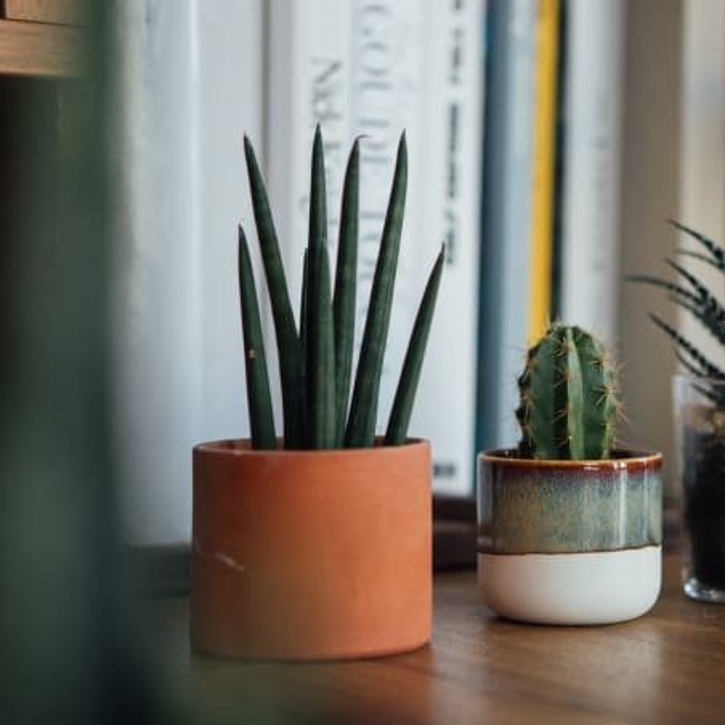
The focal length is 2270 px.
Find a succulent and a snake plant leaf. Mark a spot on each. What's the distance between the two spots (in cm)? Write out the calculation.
Succulent: at (328, 319), depth ≈ 83.7 cm
Snake plant leaf: at (377, 313), depth ≈ 85.5 cm
Difference across the image ≈ 1.7 cm
Depth difference = 85.5 − 83.7 = 1.8 cm
Straight-line distance = √(difference across the image² + depth difference²) = √(1.7² + 1.8²) = 2.5 cm
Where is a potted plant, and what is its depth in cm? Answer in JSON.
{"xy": [326, 472], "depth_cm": 82.8}
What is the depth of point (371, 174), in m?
0.984
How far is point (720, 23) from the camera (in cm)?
115.9
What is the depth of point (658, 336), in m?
1.154
